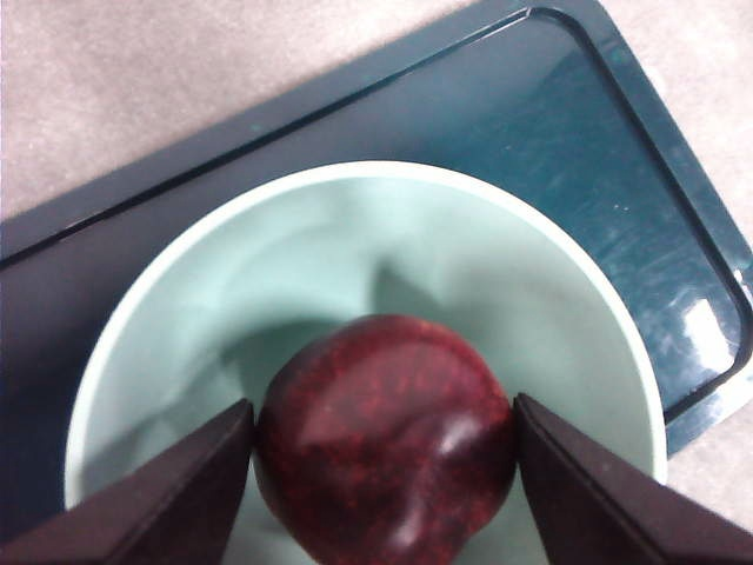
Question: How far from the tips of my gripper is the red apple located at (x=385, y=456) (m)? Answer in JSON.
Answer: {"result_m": 0.02}

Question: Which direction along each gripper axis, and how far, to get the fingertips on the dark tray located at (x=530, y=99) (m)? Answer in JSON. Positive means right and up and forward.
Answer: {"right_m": 0.05, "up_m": 0.07, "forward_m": 0.09}

